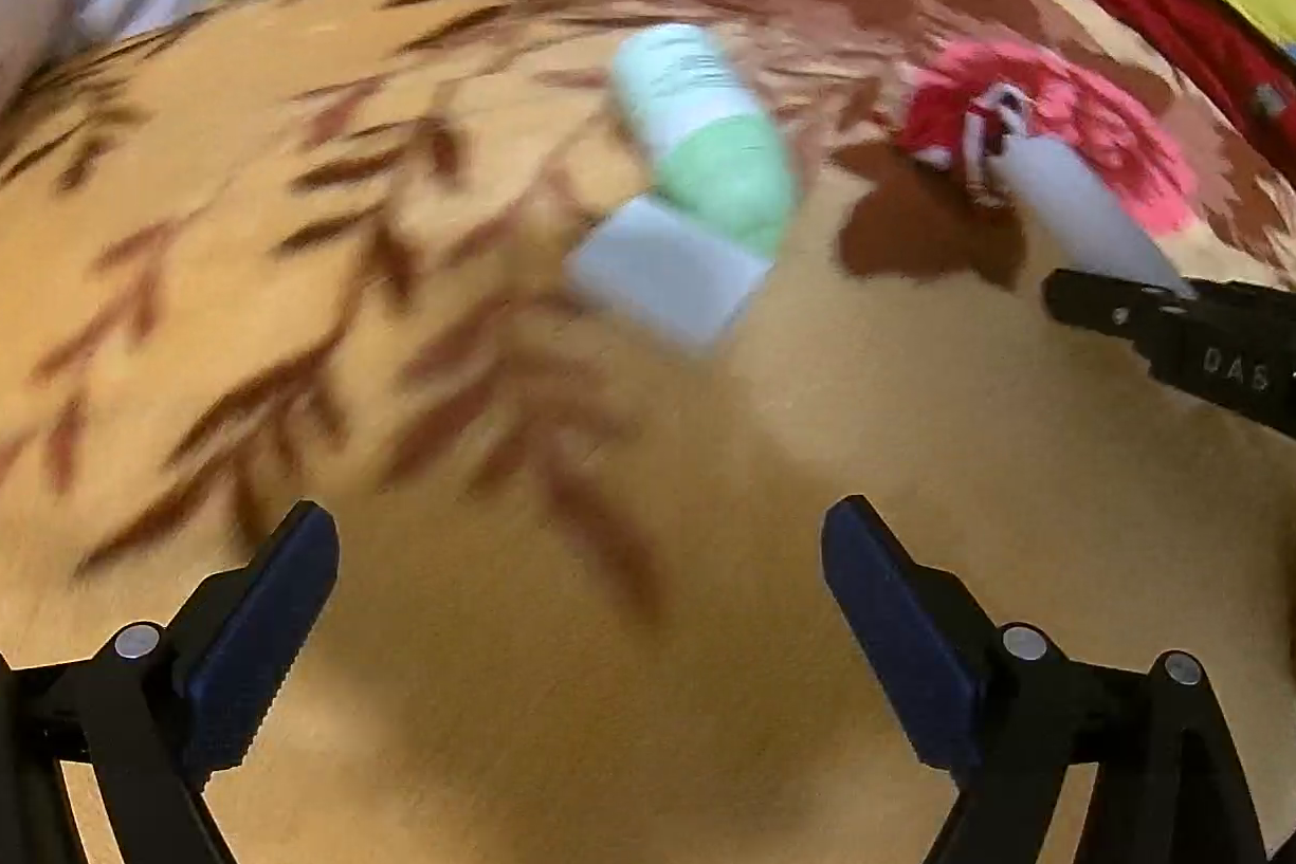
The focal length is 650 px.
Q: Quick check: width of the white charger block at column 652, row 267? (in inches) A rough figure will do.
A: Approximately 2 in.
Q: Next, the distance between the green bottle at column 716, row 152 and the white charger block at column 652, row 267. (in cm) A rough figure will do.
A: Approximately 4 cm.
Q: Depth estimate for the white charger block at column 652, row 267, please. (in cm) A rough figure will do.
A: Approximately 20 cm.
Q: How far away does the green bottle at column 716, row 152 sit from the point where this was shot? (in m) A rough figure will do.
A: Approximately 0.20 m.
